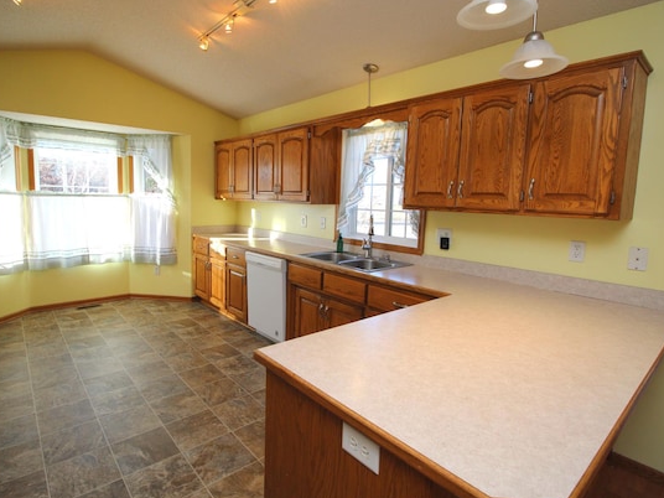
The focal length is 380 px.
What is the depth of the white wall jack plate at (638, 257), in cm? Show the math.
Opposite edges: (637, 246), (637, 271)
Actual size ≈ 12.7 cm
Size in pixels = 271 − 246 = 25 px
Distance = focal length × actual size / size in pixels = 380 × 12.7 / 25 = 193.0 cm
